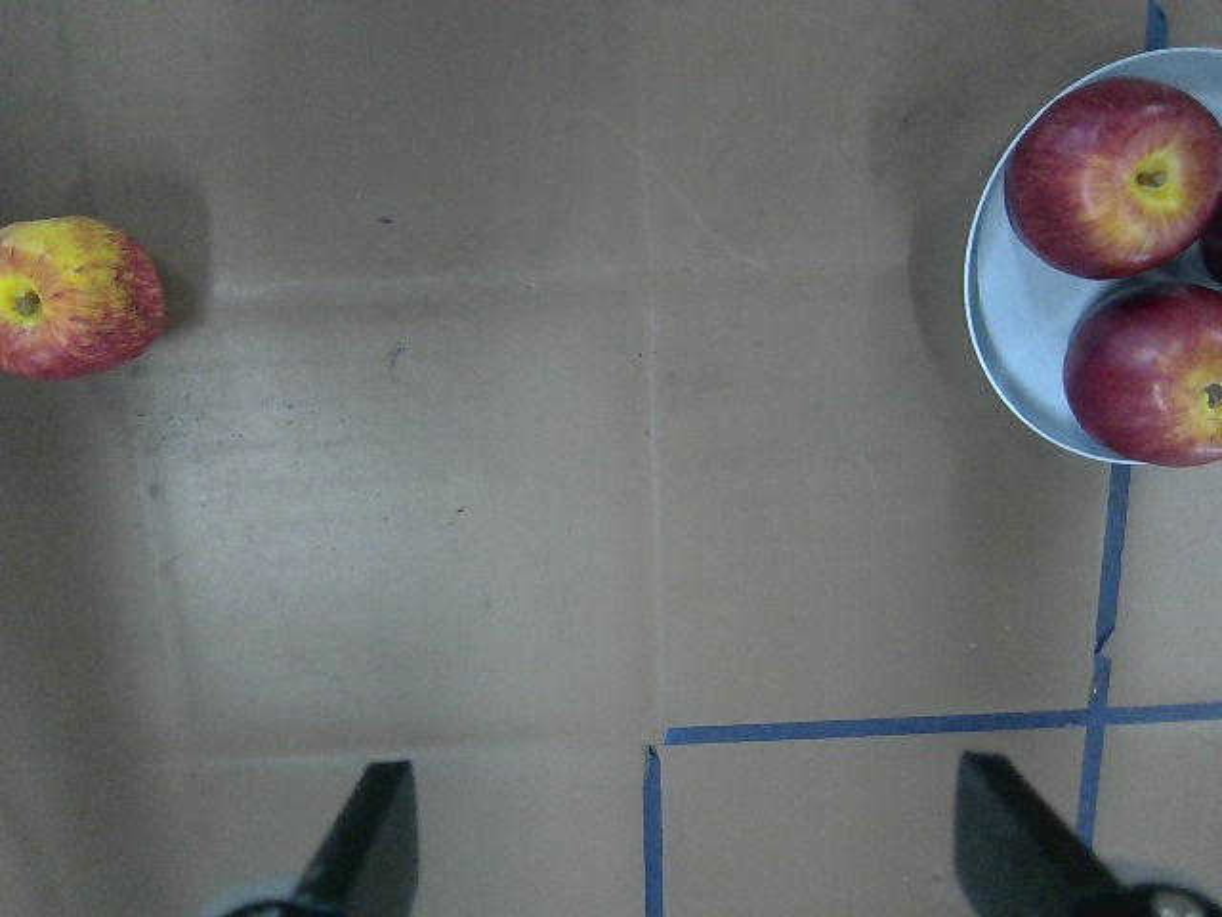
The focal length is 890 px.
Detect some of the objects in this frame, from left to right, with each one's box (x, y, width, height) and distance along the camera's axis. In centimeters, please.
red apple: [0, 216, 164, 162]; 34.9 cm
white bowl: [964, 48, 258, 416]; 40.7 cm
red apple: [1004, 76, 218, 203]; 33.3 cm
red apple: [1064, 283, 158, 183]; 35.9 cm

